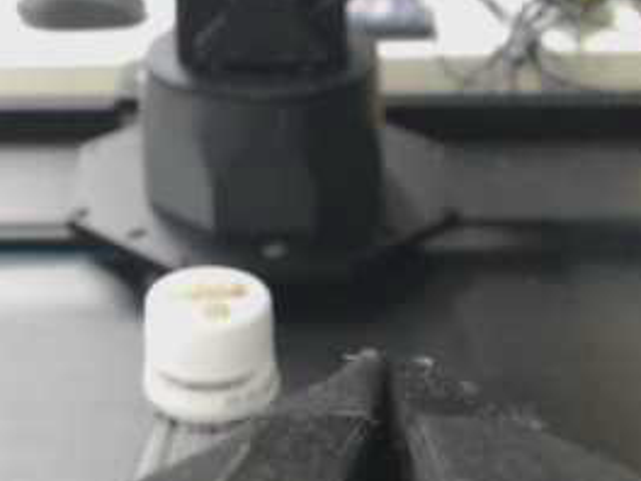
[request] Find the distance between the cap @ (207, 338) and the camera. Tell me briefly.
[reply] Around 37.9 cm.
[request] So how far away from us is the point at (112, 236) in this picture? Tell me briefly.
[reply] Roughly 80.2 cm from the viewpoint.
[request] camera to the point at (13, 6) longer than camera to the point at (625, 249)?
[reply] Yep
[request] What distance is the point at (205, 110) from the camera at? Tell me briefly.
[reply] 75.5 cm, roughly.
[request] How far from the camera would you say the point at (447, 239) is? Tell me briefly.
[reply] 84.3 cm or so.
